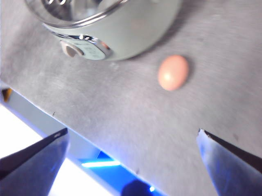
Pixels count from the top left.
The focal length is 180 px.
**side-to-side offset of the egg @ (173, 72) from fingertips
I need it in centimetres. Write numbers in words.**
Right six centimetres

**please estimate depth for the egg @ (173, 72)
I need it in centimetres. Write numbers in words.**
Twenty-nine centimetres

